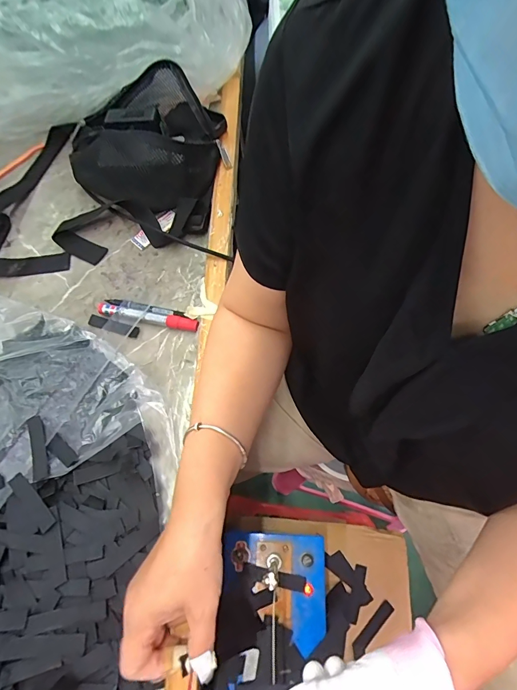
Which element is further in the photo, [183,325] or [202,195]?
[202,195]

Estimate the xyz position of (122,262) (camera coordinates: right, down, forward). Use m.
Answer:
(-0.193, -0.116, 0.538)

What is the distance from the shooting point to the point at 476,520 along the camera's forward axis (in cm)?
47.1

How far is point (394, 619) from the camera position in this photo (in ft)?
1.647

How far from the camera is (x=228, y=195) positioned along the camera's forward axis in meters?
0.547

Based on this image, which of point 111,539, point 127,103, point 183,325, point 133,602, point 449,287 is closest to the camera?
point 449,287

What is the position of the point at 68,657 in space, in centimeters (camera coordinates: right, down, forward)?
(-16.9, 27.9, 33.9)

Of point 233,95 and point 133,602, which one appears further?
point 233,95

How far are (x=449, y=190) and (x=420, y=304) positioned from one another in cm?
6.4

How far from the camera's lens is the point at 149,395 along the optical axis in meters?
0.434

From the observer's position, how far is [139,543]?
385 mm

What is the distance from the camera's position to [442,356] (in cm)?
23.7

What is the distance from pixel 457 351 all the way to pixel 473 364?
0.012 meters

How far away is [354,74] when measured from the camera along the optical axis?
7.37 inches

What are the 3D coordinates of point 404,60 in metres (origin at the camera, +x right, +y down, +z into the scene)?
(0.068, -0.132, 0.176)

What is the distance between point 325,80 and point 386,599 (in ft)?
1.943

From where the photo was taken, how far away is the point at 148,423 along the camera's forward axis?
1.411 feet

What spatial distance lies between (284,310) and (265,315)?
0.068 ft

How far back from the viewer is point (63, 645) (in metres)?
0.342

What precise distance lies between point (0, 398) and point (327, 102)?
0.469 m

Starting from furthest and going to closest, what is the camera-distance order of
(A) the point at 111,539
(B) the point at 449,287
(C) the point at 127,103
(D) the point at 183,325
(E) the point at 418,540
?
1. (C) the point at 127,103
2. (E) the point at 418,540
3. (D) the point at 183,325
4. (A) the point at 111,539
5. (B) the point at 449,287

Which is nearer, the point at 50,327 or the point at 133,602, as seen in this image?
the point at 133,602

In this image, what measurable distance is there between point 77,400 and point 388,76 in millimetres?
423
